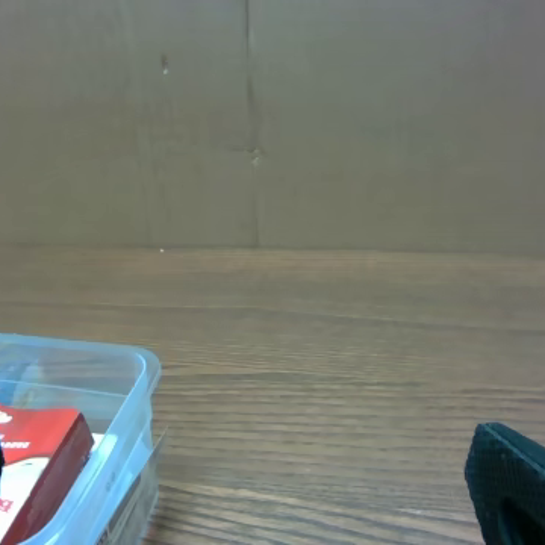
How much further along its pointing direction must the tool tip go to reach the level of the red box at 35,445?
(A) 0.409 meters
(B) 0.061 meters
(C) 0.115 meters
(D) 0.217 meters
C

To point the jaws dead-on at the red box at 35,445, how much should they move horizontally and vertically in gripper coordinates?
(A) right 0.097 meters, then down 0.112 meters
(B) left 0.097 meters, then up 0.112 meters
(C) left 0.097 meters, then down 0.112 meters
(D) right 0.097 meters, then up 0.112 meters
C

